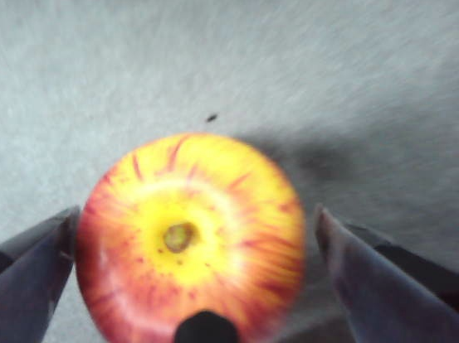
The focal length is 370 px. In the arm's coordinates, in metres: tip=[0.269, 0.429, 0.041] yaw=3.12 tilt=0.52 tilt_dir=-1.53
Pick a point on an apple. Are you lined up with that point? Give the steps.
Apple: pixel (188, 239)
Going straight down, the gripper lands at: (199, 215)
Error right in the image ≈ -0.001 m
Error up in the image ≈ -0.005 m
Image right, in the arm's axes = (cos(yaw), sin(yaw)) = (cos(3.12), sin(3.12)) = (-1.000, 0.022)
Image up, in the arm's axes = (-sin(yaw), cos(yaw)) = (-0.022, -1.000)
Move = error right * image right + error up * image up = -0.001 * (-1.000, 0.022) + (-0.005) * (-0.022, -1.000) = (0.001, 0.005) m
Goal = tip + move = (0.269, 0.429) + (0.001, 0.005) = (0.270, 0.434) m
Length of the move = sqrt(0.001^2 + 0.005^2) = 0.005 m
Lined up (within 0.02 m)? 0.005 < 0.02, so yes
